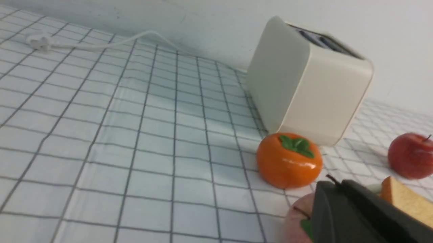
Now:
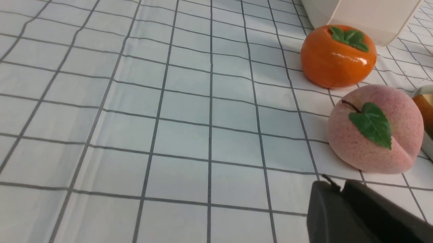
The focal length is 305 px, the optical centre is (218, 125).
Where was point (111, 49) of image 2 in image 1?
[76, 155]
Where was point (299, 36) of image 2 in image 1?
[255, 138]
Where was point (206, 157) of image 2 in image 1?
out of view
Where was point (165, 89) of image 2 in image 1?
[127, 195]
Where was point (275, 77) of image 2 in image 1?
[235, 178]
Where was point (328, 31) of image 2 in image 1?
[278, 140]
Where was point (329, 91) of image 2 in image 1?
[284, 191]
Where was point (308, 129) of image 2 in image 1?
[267, 232]
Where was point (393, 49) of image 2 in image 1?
[339, 148]
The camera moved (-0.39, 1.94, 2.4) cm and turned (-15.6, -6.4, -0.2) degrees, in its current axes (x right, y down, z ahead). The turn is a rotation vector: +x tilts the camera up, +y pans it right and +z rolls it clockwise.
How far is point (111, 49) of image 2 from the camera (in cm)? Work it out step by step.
Same point in image 1: (76, 155)
Lens distortion: small
With the camera's turn undone = (76, 155) rotated by (15.6, 6.4, 0.2) degrees = (115, 71)
Shift in y = 71 - 49 = 22 px
Pixels from centre = 71 - 125 = -54 px
Depth = (focal length * move down - pixels from centre * move ahead) / shift = (305 * 1.94 - (-54) * 2.4) / 22 = (591.7 - (-129.6)) / 22 = 721.3 / 22 = 32.8 cm
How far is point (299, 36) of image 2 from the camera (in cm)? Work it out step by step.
Same point in image 1: (255, 138)
Lens distortion: small
With the camera's turn undone = (255, 138) rotated by (15.6, 6.4, 0.2) degrees = (292, 53)
Shift in y = 53 - 36 = 17 px
Pixels from centre = 53 - 125 = -72 px
Depth = (focal length * move down - pixels from centre * move ahead) / shift = (305 * 1.94 - (-72) * 2.4) / 17 = (591.7 - (-172.8)) / 17 = 764.5 / 17 = 45.0 cm
